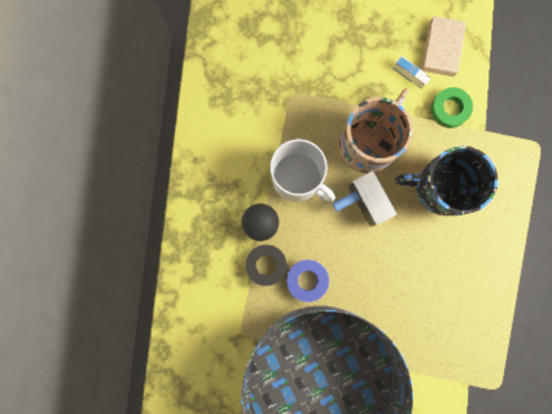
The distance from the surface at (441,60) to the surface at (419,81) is 51 mm.
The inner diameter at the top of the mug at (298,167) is 78 mm.
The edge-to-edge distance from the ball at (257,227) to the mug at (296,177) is 25 mm.
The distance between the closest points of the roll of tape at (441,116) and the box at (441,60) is 23 mm.
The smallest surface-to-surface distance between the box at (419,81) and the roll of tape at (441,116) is 25 mm.
